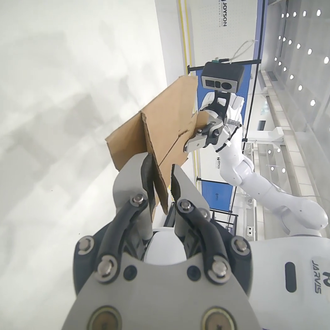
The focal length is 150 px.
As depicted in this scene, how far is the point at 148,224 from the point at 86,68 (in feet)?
0.999

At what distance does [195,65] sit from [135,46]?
9.193 feet

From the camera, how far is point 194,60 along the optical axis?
2635mm

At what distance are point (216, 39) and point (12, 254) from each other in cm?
316.9

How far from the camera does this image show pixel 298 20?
13.973 feet

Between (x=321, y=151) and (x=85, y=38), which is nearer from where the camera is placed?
(x=85, y=38)

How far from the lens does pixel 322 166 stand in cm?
415.1

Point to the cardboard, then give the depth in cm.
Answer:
[163, 124], 16.6 cm

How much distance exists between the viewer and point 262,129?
5.651m

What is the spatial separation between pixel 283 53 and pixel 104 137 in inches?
301.49

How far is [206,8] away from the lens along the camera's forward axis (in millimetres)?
2107

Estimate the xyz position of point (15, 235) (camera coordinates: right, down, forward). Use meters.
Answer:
(-0.204, 0.097, 0.187)

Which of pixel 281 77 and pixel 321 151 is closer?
pixel 321 151

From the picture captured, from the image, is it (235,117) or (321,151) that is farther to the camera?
(321,151)

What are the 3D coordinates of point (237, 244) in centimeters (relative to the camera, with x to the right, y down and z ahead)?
(3.4, 3.7, 6.8)

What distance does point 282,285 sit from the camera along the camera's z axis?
0.326m

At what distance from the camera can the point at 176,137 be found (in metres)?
0.211

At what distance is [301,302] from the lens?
28.1cm
